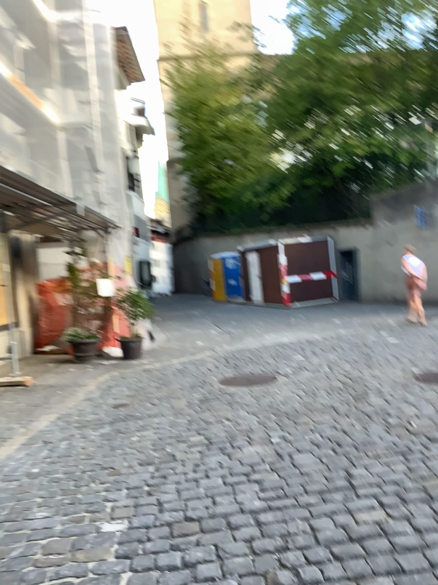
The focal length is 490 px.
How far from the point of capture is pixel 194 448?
3660 mm

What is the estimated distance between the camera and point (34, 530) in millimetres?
2670

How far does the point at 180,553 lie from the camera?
234 cm

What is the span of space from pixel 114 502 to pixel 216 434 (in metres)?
1.19

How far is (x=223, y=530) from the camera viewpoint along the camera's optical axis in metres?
2.50

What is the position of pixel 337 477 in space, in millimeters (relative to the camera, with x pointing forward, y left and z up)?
(2961, -725, -1159)

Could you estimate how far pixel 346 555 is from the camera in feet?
7.18

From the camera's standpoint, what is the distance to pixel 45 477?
337 centimetres

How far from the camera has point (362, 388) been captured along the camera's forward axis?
4816mm

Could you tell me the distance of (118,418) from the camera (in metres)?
4.56

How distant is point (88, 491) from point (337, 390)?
8.72 feet

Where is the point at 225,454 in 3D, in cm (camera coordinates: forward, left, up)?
(348, -6, -120)

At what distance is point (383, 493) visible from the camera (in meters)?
2.70

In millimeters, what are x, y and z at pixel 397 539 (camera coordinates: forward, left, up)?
(2268, -831, -1174)
